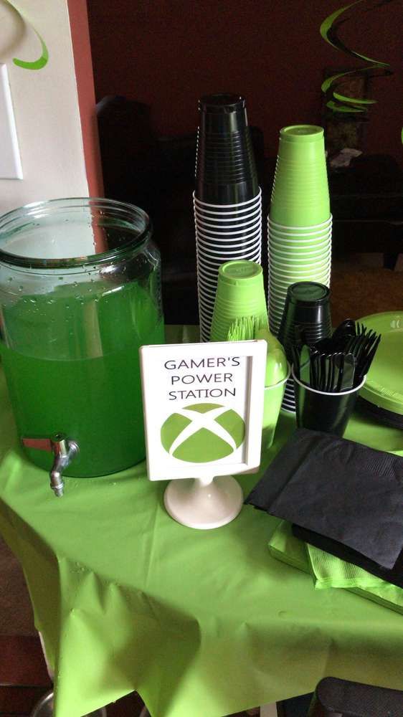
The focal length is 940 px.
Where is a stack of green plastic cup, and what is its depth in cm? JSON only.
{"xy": [297, 221], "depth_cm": 108.7}
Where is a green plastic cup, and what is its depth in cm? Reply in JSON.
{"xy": [300, 178], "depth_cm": 107.3}
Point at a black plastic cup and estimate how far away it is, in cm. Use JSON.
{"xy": [224, 152], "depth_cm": 107.2}
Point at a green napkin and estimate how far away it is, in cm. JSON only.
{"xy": [338, 571], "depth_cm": 92.1}
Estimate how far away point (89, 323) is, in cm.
104.9
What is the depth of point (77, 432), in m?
1.059
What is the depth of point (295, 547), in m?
0.957
